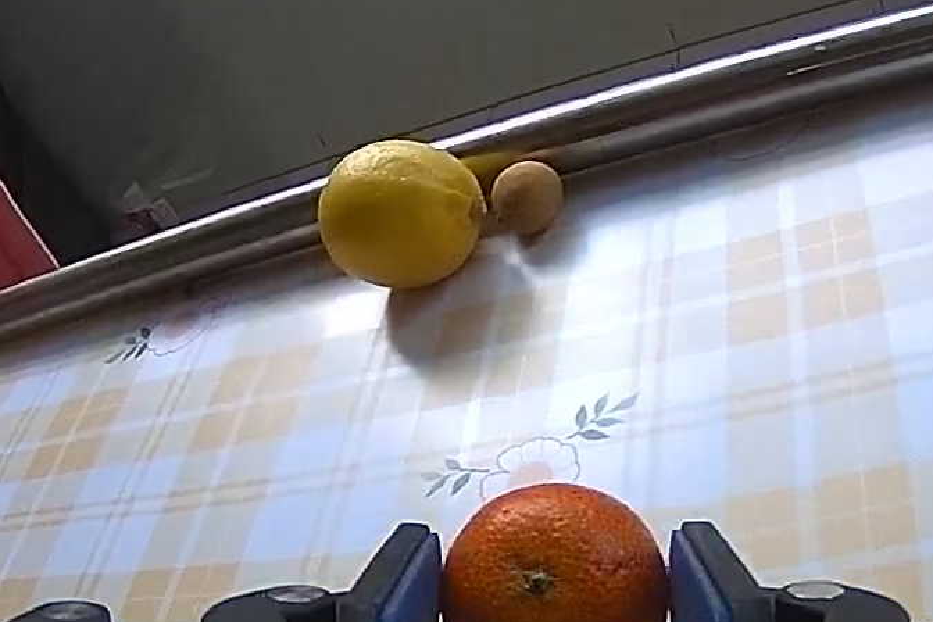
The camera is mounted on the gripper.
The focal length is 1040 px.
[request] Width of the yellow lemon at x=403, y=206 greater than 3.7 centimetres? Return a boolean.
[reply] True
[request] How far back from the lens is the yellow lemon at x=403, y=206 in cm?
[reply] About 36.8 centimetres.
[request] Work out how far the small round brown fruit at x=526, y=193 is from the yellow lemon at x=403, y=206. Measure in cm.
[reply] Roughly 4.7 centimetres in a straight line.
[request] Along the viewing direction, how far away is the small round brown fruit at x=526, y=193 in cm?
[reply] 38.4 centimetres or so.
